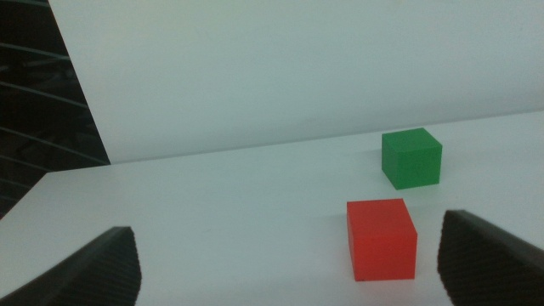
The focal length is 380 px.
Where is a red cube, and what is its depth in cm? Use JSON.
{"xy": [382, 240], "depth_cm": 30.4}
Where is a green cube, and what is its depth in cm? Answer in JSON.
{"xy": [411, 157], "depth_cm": 42.3}
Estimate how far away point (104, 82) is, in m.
0.57
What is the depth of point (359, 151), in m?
0.53
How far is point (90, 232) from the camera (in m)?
0.44
